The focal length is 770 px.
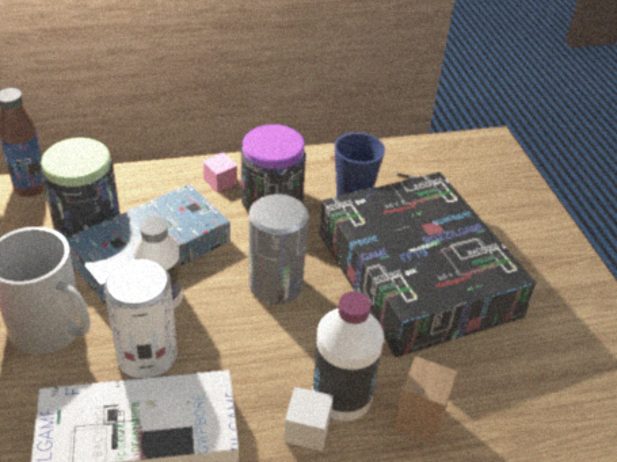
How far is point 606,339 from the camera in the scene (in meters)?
0.906

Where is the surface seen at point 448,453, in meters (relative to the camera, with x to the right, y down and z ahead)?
(0.139, 0.222, 0.786)

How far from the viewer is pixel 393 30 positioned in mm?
1384

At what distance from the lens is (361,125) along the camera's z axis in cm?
151.5

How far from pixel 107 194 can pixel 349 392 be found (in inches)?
15.45

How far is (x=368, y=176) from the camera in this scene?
1.003 m

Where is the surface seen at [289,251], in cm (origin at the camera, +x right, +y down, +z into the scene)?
(-2.2, 2.2, 85.4)

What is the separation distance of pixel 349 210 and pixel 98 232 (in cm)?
31.1

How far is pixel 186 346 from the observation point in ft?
2.832

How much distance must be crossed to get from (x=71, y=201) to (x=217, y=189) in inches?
8.37

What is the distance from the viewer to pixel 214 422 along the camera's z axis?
748 mm

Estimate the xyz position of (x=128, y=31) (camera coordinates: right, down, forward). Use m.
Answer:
(-0.303, -0.334, 1.267)

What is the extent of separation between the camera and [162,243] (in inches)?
33.03

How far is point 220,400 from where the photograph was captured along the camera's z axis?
767 mm

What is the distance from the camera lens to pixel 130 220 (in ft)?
3.140
